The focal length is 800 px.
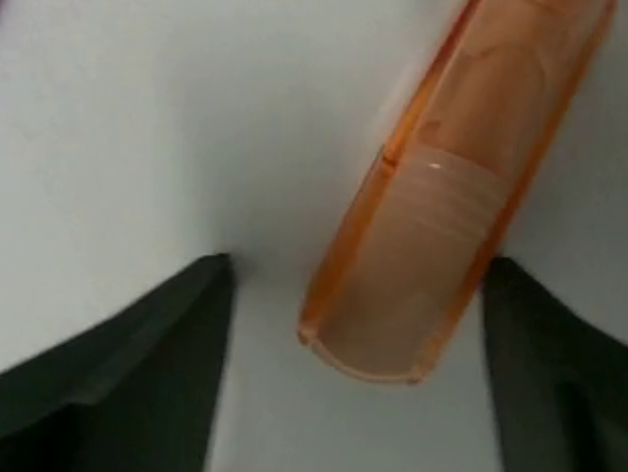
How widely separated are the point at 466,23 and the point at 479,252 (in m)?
0.038

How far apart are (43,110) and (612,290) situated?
107 millimetres

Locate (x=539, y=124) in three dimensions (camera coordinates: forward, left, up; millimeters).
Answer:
(123, -36, 18)

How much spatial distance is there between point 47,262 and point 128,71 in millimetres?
44

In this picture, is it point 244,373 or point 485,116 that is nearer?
point 485,116

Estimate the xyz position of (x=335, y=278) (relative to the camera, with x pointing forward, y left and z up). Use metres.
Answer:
(0.139, -0.004, -0.007)

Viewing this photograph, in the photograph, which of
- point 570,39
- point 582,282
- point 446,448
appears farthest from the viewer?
point 446,448

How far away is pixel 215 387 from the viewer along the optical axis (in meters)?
0.146

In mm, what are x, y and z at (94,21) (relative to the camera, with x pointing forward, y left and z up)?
(130, 35, 35)

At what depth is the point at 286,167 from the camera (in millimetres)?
139

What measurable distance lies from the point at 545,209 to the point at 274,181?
4.8cm

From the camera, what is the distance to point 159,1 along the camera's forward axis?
0.416 feet

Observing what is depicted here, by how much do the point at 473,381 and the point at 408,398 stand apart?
0.014m

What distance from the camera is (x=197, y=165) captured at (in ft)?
0.464

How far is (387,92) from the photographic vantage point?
0.427ft

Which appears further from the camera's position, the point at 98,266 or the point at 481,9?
the point at 98,266

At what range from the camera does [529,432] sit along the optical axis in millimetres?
104

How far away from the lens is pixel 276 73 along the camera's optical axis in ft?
0.429

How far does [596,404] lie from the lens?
78 millimetres

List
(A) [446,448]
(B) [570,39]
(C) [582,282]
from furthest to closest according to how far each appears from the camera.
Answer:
(A) [446,448] → (C) [582,282] → (B) [570,39]

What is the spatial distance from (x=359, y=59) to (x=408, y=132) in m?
0.014

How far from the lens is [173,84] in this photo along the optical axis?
13.4 centimetres

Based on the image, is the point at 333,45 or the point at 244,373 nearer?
the point at 333,45
